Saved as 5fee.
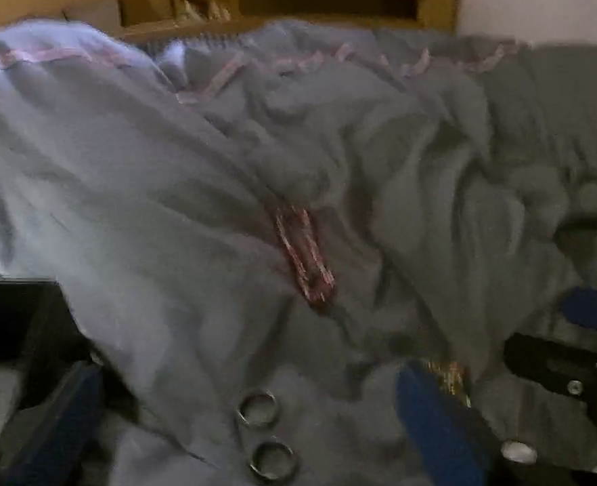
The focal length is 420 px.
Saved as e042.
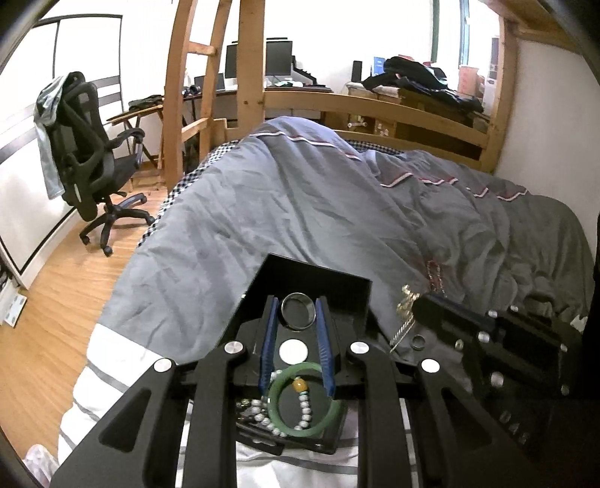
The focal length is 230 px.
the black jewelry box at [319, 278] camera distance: 24.9 cm
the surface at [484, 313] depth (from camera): 24.8 cm
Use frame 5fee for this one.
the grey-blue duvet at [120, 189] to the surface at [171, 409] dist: 14.8 cm
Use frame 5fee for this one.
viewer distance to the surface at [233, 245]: 24.4 cm
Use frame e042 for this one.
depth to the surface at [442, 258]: 32.2 cm
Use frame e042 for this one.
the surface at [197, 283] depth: 24.5 cm
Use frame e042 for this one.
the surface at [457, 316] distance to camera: 9.7 cm
